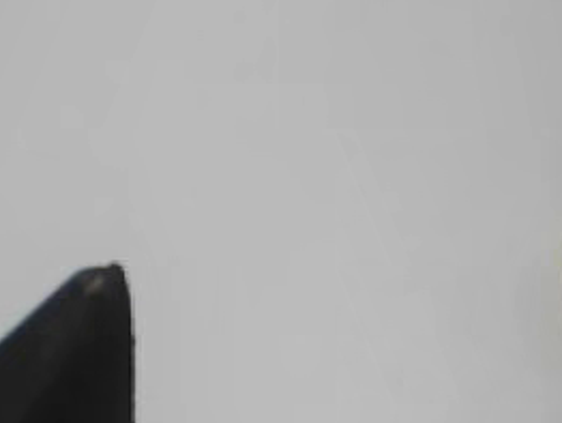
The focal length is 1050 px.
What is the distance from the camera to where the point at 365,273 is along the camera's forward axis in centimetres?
40.4

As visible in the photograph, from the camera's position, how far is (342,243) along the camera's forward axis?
411 millimetres

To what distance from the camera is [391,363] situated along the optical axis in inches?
15.09

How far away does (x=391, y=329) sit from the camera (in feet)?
1.281

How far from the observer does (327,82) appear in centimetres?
45.5

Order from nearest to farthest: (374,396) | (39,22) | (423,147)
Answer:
(374,396) < (423,147) < (39,22)

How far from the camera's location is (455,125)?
1.426 feet

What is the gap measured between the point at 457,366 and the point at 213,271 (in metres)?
0.099

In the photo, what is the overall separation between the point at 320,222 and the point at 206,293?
0.169 ft

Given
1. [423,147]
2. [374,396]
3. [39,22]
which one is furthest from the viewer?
[39,22]

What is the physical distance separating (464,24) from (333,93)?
0.069m

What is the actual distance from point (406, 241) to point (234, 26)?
0.453ft

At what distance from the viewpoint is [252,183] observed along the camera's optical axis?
0.432 meters

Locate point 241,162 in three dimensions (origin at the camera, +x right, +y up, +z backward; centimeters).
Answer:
(-1.6, 2.0, -43.8)

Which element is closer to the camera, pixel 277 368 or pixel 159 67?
pixel 277 368

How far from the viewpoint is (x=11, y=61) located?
1.588 ft

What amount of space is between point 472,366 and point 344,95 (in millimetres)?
132

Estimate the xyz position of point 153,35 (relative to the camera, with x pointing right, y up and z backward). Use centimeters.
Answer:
(-5.9, 8.1, -48.2)

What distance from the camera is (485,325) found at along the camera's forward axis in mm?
387

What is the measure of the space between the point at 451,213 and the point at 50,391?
1.080ft

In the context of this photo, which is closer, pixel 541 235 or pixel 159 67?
pixel 541 235

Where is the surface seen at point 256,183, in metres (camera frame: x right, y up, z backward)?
(-0.010, 0.011, -0.431)

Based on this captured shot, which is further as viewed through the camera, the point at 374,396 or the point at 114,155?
the point at 114,155
